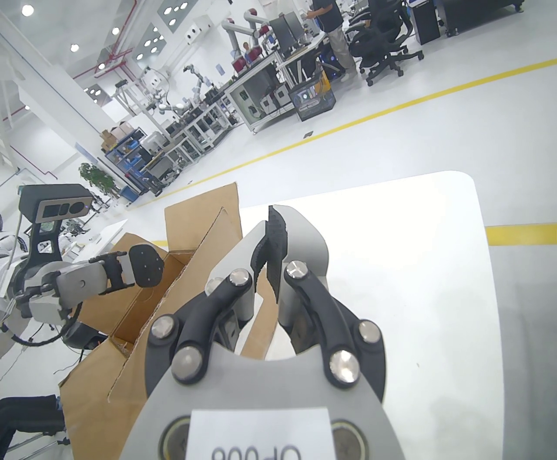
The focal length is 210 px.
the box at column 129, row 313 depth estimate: 47.1cm
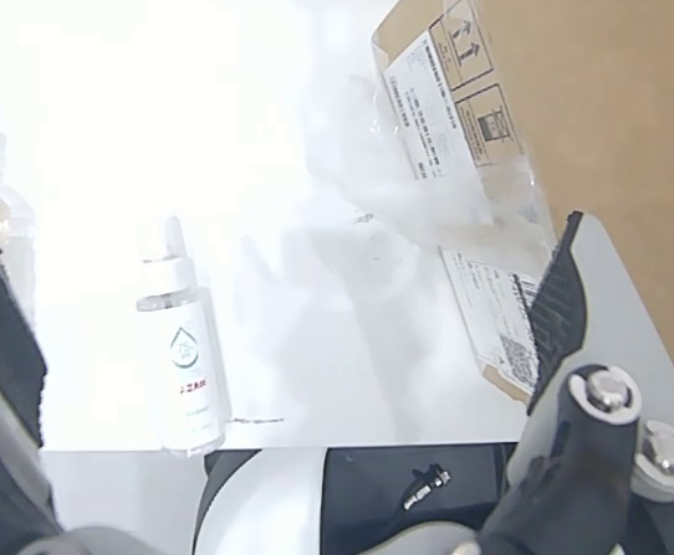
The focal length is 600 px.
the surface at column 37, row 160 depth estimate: 34.9cm
